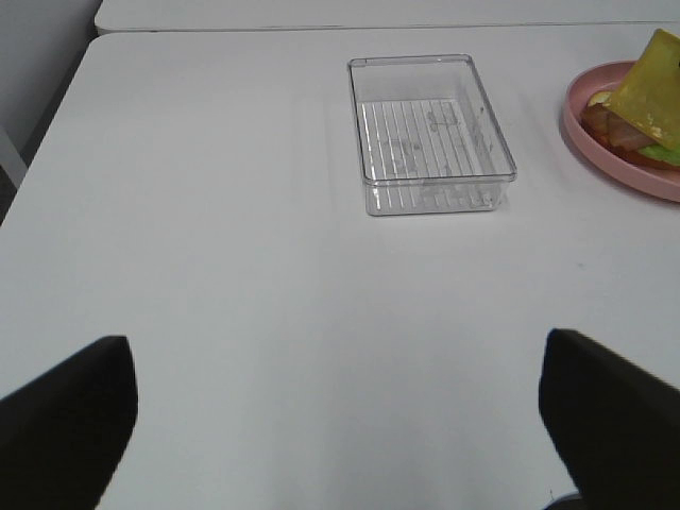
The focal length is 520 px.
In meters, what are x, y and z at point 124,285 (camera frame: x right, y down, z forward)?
(-0.173, 0.044, 0.429)

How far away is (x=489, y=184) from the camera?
1.501 feet

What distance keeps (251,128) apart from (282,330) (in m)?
0.251

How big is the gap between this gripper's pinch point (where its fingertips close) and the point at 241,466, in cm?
25.5

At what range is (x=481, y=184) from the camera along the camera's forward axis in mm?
457

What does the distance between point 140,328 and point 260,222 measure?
0.136 meters

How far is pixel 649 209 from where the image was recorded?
48.8 cm

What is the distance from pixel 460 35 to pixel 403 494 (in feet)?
1.851

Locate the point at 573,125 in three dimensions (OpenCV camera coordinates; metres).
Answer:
(0.239, -0.108, 0.538)

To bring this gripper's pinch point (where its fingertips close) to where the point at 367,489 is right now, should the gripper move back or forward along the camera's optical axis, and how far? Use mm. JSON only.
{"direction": "forward", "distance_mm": 209}

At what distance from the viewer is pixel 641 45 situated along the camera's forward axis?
2.205 ft

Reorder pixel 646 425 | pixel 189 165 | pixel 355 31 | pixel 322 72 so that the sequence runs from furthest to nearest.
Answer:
pixel 355 31
pixel 322 72
pixel 189 165
pixel 646 425

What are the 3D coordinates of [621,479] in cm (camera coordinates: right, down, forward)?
(5.0, 4.4, 9.3)

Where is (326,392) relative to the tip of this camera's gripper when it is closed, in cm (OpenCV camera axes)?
(-0.8, 8.2, 24.9)

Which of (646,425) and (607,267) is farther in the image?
(607,267)

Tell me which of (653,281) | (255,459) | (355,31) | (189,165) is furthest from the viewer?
(355,31)

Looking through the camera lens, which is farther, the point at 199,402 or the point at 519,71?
the point at 519,71

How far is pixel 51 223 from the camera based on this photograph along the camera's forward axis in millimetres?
472

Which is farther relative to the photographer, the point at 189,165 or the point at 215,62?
the point at 215,62

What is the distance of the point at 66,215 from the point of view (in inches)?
18.85

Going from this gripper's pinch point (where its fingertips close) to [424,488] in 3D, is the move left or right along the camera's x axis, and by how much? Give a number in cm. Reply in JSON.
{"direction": "right", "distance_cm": 5.4}

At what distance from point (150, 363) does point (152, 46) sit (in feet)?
1.456

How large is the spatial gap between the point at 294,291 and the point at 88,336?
0.158 m

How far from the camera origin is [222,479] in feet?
1.093

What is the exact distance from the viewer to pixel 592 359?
101 mm

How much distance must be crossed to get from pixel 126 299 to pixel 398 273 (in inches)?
8.70

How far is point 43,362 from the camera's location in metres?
0.384
